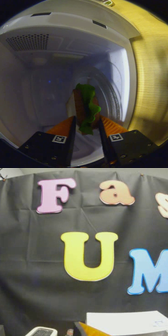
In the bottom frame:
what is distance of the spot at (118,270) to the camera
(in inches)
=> about 35.7in
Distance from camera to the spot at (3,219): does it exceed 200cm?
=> no
